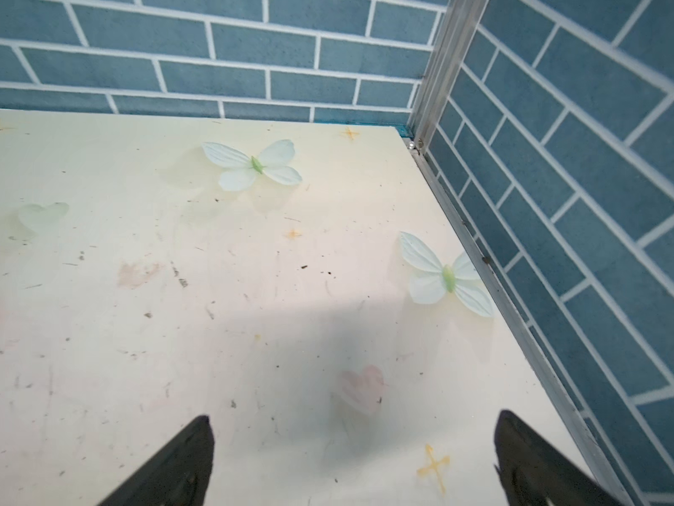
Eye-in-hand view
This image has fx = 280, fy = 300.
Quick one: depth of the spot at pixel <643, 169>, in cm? approximately 21.6 centimetres
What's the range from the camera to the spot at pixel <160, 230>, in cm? approximately 26.6 centimetres
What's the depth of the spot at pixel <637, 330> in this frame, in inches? approximately 8.8 inches
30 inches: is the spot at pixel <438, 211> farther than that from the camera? no
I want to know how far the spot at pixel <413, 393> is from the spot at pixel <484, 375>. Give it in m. approximately 0.068 metres
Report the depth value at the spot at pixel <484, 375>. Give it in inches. approximately 9.2 inches
